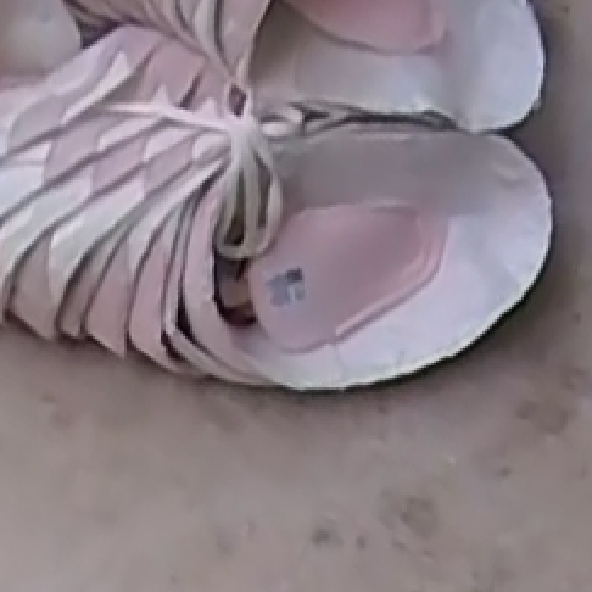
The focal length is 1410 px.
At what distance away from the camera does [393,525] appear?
2.734 feet

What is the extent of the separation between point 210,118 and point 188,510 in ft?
0.755

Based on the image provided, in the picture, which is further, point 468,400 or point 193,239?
point 468,400

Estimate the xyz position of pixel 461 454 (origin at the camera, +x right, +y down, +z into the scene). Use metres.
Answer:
(0.103, 0.098, 0.876)

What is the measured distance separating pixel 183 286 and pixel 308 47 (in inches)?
6.88

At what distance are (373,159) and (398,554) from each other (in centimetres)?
23.1

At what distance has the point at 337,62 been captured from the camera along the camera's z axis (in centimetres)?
86.3

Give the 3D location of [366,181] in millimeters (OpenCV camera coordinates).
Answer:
(42, -69, 846)

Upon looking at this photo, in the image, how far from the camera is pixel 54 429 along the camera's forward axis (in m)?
0.858

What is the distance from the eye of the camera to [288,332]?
0.867 meters

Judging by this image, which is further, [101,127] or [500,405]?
[500,405]

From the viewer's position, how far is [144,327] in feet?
2.717

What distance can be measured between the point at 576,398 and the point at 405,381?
114 mm

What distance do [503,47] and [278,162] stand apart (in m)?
0.206

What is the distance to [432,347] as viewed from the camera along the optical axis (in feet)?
2.859

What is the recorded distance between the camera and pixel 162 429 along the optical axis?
862 mm

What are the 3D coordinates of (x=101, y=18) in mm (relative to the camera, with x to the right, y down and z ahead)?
(-119, -169, 856)

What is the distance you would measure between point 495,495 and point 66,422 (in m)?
0.264

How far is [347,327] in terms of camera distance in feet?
2.891

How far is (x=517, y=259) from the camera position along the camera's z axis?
867mm

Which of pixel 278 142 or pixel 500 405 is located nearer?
pixel 278 142
